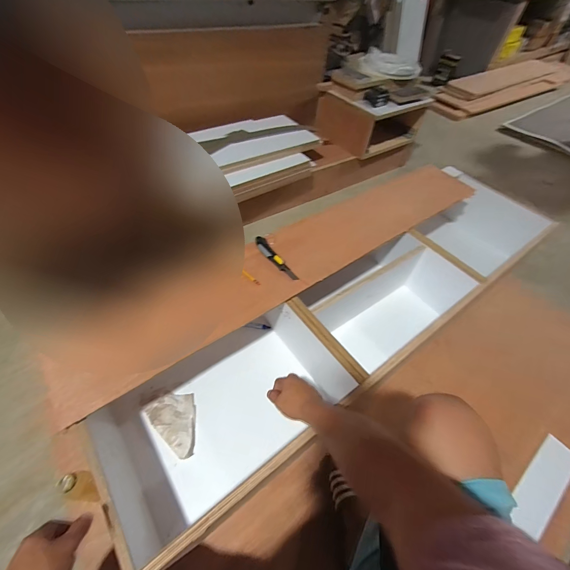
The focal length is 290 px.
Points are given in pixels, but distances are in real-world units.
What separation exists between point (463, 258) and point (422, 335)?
0.84 m

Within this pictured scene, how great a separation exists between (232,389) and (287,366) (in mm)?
184

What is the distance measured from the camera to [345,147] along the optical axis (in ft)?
5.06

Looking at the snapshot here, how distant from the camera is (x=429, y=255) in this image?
99.2 centimetres

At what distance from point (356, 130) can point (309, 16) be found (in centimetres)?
57.1

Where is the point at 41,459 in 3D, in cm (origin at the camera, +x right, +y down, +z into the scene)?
(-63.3, 45.5, 76.5)

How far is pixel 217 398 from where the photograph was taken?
0.85 m

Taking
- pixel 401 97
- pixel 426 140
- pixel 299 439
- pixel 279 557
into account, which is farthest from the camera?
pixel 426 140

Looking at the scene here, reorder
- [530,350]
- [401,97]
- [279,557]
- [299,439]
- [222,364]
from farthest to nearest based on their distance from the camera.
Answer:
[401,97] → [530,350] → [222,364] → [279,557] → [299,439]

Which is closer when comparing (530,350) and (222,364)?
(222,364)

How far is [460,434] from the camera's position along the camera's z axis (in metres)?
0.37

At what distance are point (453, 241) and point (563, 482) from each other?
3.219ft

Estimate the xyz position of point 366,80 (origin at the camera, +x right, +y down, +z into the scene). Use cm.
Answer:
(38.7, -98.0, 140.4)

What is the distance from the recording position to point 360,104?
1435mm

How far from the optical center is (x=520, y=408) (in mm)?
934

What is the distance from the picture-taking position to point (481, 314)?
108.2 centimetres

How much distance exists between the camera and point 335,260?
2.999 feet

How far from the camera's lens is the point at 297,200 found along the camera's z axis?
1497 mm

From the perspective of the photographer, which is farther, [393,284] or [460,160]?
[460,160]

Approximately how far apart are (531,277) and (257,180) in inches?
45.11

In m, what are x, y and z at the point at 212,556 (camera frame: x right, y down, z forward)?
(-0.155, 0.580, 0.628)

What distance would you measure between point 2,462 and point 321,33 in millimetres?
2064

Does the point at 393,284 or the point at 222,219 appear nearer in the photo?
the point at 393,284
